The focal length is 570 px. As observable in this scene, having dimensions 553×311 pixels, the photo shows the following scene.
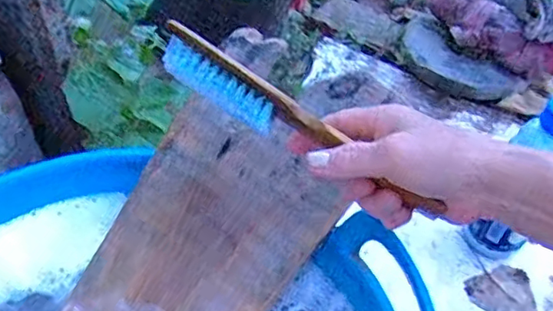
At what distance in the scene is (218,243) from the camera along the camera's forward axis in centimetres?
43.2

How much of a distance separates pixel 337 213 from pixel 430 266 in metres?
0.28

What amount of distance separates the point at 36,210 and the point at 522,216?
14.82 inches

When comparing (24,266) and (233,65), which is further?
(24,266)

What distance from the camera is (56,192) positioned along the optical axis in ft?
1.59

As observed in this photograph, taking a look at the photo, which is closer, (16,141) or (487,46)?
(16,141)

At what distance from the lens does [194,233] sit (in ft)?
1.43

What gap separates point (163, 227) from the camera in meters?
0.44

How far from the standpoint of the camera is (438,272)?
645 millimetres

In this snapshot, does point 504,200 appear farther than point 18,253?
No

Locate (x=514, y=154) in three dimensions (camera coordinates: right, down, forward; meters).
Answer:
(0.131, 0.000, 0.313)

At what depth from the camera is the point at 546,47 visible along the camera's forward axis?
2.659ft

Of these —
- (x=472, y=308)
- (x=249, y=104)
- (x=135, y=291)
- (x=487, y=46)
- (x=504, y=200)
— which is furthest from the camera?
(x=487, y=46)

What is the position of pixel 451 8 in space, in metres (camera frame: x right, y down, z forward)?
(0.267, -0.225, 0.880)

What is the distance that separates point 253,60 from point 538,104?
537 mm

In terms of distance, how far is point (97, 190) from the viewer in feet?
1.61

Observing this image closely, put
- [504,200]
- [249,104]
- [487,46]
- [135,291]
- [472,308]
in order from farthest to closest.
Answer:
[487,46], [472,308], [135,291], [249,104], [504,200]

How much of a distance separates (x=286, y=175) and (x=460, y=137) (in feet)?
0.51

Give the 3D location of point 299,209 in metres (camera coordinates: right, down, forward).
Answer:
(0.018, 0.040, 0.428)

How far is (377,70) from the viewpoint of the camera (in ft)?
2.93

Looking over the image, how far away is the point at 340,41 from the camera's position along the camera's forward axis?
919 mm

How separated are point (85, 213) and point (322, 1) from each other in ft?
2.14
